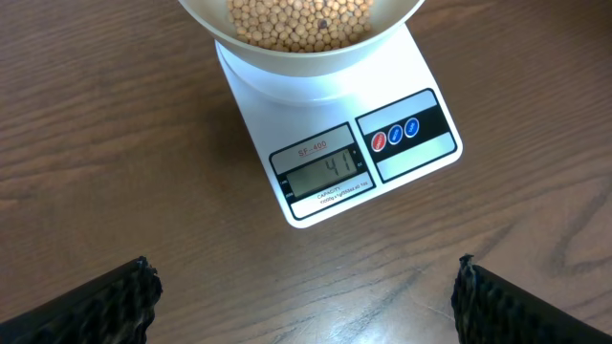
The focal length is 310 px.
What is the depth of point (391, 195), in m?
0.26
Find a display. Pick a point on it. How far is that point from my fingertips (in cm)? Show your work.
Where the fingertips would meet: pixel (305, 282), depth ≈ 9.5 cm
Display: pixel (330, 168), depth ≈ 24.1 cm
Forward = object depth − fingertip depth = 24.1 − 9.5 = 14.6 cm
Right of the fingertips ≈ 1.8 cm
Down from the fingertips ≈ -3.7 cm
Distance = √(forward² + right² + down²) = √(14.6² + 1.8² + (-3.7)²) = 15.2 cm
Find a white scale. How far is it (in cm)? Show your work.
Location: (354, 133)
Opposite edges: (252, 139), (427, 65)
Size in pixels = √((427 − 252)² + (139 − 65)²) = 190 px
Actual size ≈ 15.1 cm
Distance from the camera = focal length × actual size / size in pixels = 310 × 15.1 / 190 = 24.6 cm
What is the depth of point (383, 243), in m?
0.25
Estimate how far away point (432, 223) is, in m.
0.25
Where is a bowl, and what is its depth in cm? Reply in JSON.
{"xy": [309, 60], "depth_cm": 16.9}
